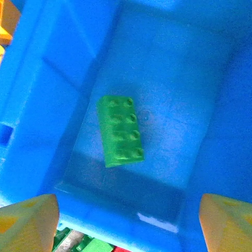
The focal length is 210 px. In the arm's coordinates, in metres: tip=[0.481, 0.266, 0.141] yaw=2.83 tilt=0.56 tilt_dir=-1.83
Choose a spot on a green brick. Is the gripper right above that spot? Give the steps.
Green brick: pixel (121, 132)
Spot straight below the gripper: (132, 173)
Gap right in the picture ≈ -0.009 m
Gap up in the picture ≈ 0.042 m
Picture right, in the arm's axes = (cos(yaw), sin(yaw)) = (cos(2.83), sin(2.83)) = (-0.952, 0.307)
Picture up, in the arm's axes = (-sin(yaw), cos(yaw)) = (-0.307, -0.952)
Move = gap right × picture right + gap up × picture up = -0.009 × (-0.952, 0.307) + 0.042 × (-0.307, -0.952) = (-0.004, -0.043) m
New position = tip + move = (0.481, 0.266) + (-0.004, -0.043) = (0.477, 0.223) m
Length of the move = √((-0.004)² + (-0.043)²) = 0.043 m
Lined up (within 0.02 m)? 0.043 ≥ 0.02, so no
